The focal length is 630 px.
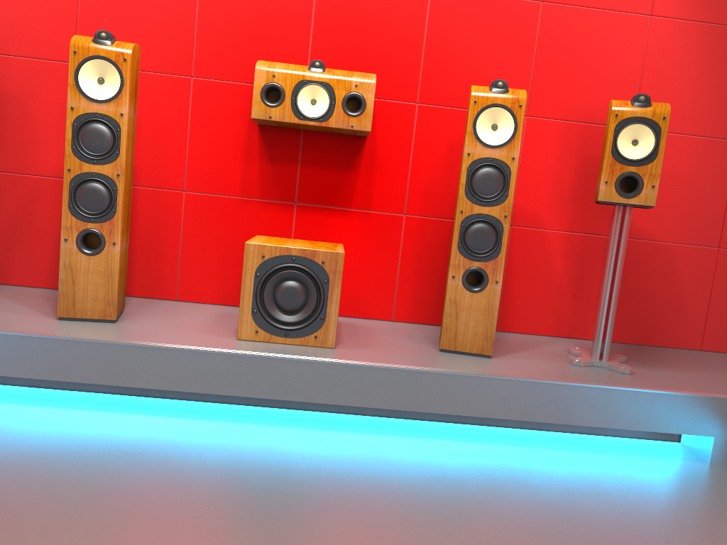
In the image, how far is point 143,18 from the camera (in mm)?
2715

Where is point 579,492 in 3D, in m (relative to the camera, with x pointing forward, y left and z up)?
(1.91, -0.65, -0.67)

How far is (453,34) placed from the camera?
279 cm

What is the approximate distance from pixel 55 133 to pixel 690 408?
2.79m

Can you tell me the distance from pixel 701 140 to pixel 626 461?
1.59m

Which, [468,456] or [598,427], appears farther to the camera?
[598,427]

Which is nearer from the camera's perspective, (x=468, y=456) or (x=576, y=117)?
(x=468, y=456)

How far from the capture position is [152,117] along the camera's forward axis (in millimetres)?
2771

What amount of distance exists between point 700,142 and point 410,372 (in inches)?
72.5

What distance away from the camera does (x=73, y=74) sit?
220cm

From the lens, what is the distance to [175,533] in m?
1.46

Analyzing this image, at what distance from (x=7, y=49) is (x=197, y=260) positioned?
1202mm

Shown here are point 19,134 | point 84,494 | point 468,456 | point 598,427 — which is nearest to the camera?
point 84,494

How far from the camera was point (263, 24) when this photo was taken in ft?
9.00

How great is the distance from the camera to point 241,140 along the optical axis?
9.19 feet

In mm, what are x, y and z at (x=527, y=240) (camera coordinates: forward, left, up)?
(2923, -763, 147)

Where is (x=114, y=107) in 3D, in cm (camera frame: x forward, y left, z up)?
(224, 89, 59)

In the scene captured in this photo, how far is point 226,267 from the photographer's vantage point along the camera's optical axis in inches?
113

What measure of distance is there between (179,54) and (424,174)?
1197 millimetres

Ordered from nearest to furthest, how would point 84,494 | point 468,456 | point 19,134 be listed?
point 84,494 → point 468,456 → point 19,134

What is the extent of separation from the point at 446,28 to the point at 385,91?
39 cm

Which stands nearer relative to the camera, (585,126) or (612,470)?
(612,470)

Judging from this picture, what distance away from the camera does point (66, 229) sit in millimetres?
2262
